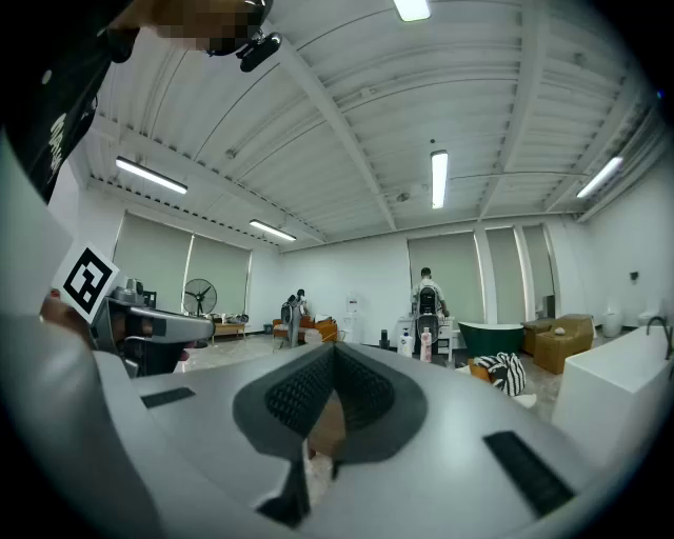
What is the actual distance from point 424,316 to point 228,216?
439.2 centimetres

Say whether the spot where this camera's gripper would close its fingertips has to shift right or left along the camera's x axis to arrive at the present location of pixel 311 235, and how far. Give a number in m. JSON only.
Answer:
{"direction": "left", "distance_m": 0.647}

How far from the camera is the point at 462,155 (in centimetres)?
145.5

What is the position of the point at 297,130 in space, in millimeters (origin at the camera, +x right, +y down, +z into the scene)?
(-433, -1457, 1354)

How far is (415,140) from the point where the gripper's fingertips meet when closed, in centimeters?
216.8

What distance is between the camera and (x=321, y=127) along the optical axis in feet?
4.409

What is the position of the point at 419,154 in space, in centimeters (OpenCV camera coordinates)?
(101.0, -139.7, 159.9)

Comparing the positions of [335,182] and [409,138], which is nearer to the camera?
[409,138]

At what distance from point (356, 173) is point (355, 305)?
2.602m

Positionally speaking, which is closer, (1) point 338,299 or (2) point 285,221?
(2) point 285,221

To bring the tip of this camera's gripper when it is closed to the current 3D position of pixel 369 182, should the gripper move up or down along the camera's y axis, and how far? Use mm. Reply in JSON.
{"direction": "up", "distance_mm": 1186}

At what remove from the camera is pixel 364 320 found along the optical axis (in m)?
3.526

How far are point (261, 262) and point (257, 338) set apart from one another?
2252mm

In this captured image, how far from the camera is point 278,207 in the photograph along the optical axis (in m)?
2.900

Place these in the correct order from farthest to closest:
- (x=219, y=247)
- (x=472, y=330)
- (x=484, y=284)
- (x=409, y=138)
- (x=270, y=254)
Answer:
(x=270, y=254)
(x=219, y=247)
(x=484, y=284)
(x=472, y=330)
(x=409, y=138)

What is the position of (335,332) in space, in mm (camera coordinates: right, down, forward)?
(-68, 1596, 3691)

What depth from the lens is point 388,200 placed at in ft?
8.710

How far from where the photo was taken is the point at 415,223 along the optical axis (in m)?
3.196

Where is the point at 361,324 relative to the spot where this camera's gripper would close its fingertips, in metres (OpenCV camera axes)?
(0.550, 1.291, 3.409)

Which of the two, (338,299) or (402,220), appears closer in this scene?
(402,220)

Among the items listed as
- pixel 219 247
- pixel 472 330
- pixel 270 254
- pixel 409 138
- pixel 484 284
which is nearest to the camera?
pixel 409 138

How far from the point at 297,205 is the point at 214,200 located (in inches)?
65.49

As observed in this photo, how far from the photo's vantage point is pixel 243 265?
167.86 inches

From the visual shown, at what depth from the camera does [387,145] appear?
1548 mm

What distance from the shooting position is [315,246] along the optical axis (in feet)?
15.273

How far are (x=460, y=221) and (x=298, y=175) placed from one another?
339.1 centimetres

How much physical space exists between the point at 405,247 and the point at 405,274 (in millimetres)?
607
